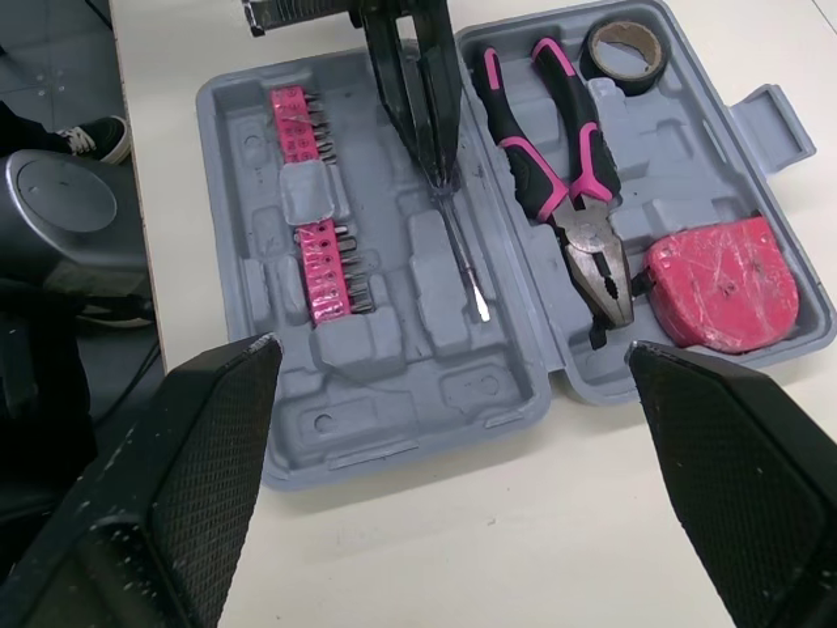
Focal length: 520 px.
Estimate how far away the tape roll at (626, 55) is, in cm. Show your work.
True size ≈ 4.2 cm
Opposite edges: (586, 40), (662, 70)
Size in the image = √((662 - 586)² + (70 - 40)²) = 82 px
Distance = focal length × true size / size in the image = 520 × 4.2 / 82 = 26.6 cm
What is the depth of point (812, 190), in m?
0.268
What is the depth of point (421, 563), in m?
0.201
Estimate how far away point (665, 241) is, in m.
0.232
